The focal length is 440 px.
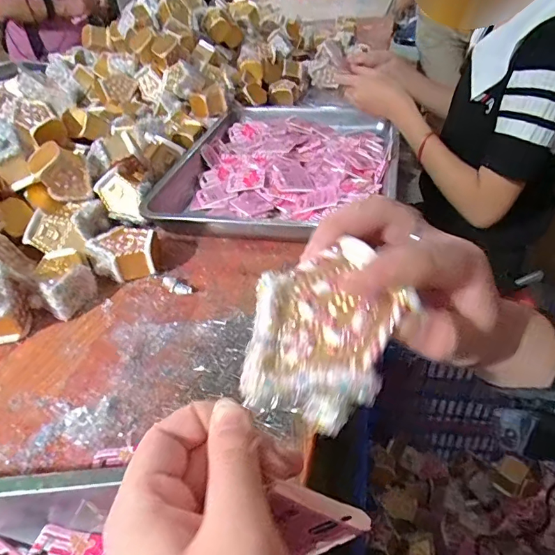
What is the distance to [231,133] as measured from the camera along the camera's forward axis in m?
0.853

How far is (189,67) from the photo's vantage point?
0.880 metres

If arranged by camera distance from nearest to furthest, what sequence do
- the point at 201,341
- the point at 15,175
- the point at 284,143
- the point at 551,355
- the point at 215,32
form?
the point at 551,355, the point at 201,341, the point at 15,175, the point at 284,143, the point at 215,32

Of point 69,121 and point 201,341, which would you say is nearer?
point 201,341

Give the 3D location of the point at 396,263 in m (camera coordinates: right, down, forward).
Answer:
(0.050, -0.006, 0.186)

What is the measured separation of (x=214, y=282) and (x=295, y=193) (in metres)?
0.210

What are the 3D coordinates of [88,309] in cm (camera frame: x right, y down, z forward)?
(-22.6, 3.8, 53.2)

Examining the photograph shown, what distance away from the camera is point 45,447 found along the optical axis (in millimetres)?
378

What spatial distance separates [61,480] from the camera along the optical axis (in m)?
0.308

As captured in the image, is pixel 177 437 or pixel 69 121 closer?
pixel 177 437

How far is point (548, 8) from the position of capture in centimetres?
56.1

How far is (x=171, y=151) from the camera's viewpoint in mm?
721

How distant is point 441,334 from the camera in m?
0.201

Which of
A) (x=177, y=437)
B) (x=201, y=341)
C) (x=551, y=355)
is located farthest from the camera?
(x=201, y=341)

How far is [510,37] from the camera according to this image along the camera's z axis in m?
0.596

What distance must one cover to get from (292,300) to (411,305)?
53mm

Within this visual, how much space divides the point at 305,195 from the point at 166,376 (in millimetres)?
352

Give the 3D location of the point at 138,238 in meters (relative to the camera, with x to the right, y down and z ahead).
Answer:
(-0.173, -0.049, 0.553)

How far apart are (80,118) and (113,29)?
0.406m

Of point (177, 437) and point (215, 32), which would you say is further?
point (215, 32)

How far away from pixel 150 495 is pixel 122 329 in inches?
13.81

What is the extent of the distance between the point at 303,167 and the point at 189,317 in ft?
1.150

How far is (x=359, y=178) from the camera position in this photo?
68.2 centimetres
